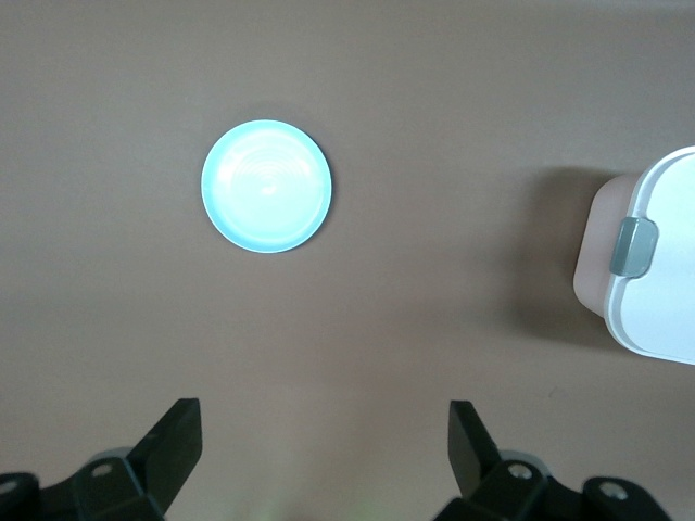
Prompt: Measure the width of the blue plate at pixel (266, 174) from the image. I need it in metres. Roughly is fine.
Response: That'd be about 0.18 metres.

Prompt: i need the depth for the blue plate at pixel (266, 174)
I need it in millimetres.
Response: About 596 millimetres from the camera.

